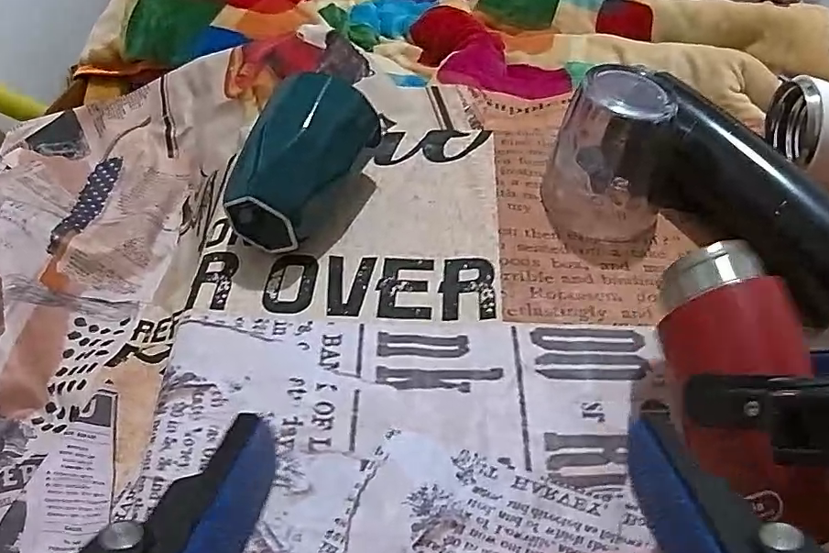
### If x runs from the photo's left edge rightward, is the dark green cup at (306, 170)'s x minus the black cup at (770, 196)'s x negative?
yes

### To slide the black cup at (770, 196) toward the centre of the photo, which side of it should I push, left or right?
right

